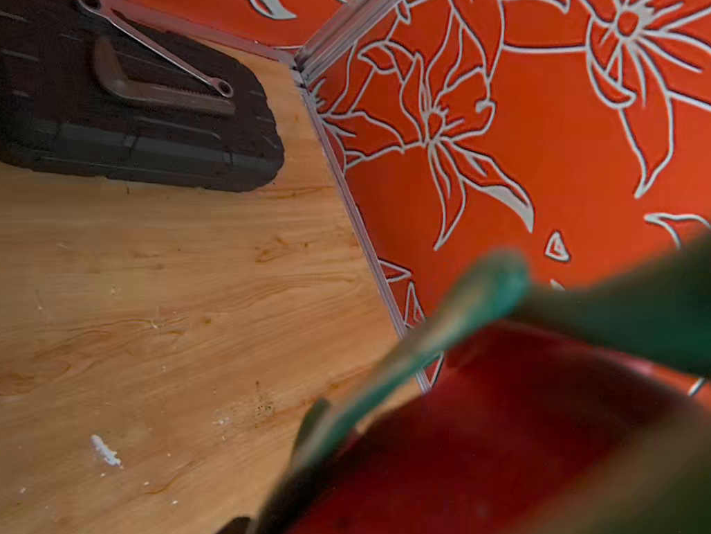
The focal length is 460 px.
1. Could you tell me how far apart the spot at pixel x=178, y=307 and the spot at pixel x=80, y=309 really are in cm? Number only.
7.5
2. what is distance of the spot at pixel x=577, y=202 to the camera
Answer in cm. Number only.
58.2
3. Distance of the spot at pixel x=290, y=434 relative to the spot at pixel x=673, y=73 in cm? Number only.
59.0
4. which one closer to camera, the spot at pixel x=74, y=131 or the spot at pixel x=387, y=100?
spot at pixel x=74, y=131
